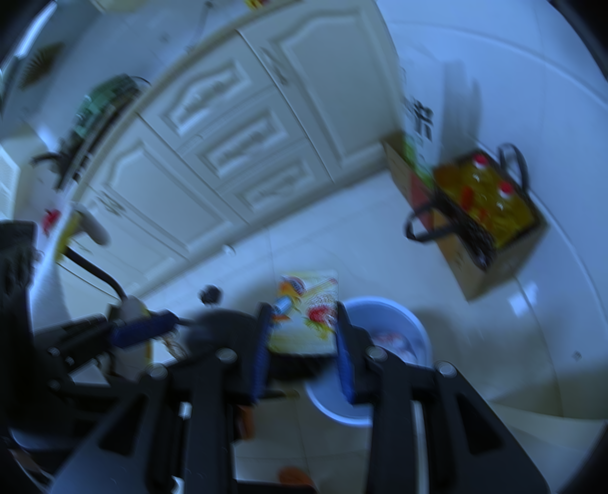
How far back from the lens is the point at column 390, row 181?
0.905 m

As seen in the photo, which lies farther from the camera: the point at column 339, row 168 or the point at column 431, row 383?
the point at column 339, row 168

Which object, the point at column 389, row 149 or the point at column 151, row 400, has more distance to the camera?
the point at column 389, row 149

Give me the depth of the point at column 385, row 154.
0.856 m

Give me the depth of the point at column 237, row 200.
0.925 m

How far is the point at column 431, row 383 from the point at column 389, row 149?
0.841 m

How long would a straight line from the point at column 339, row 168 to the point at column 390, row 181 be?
0.227 m

